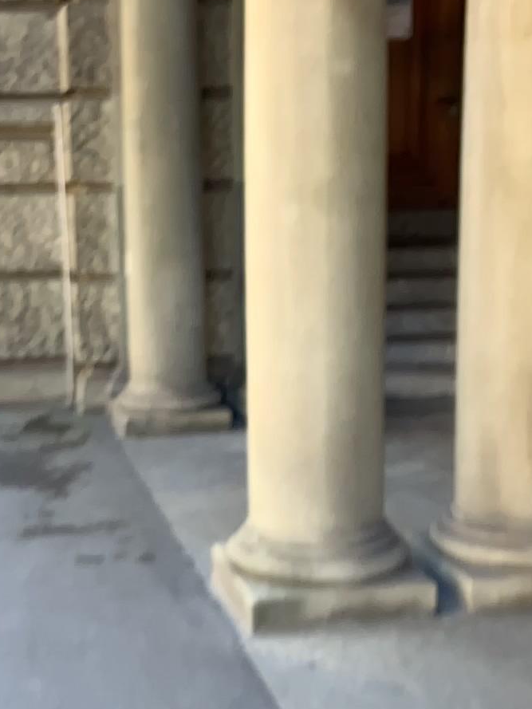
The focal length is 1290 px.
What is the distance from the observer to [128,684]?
11.3ft

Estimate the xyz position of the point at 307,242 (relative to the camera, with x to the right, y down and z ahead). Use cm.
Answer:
(12, -32, 377)

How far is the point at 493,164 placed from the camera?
156 inches

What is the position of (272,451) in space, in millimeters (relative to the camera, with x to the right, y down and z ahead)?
(18, 292, 3879)

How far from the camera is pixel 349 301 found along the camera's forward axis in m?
3.86

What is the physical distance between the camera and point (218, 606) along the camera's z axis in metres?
4.01

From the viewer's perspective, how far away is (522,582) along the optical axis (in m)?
3.96

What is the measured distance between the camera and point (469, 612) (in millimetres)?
3898

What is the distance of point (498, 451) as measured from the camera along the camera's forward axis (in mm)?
4084

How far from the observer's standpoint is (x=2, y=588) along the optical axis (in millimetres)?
4239

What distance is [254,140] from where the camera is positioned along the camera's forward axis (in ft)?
12.3
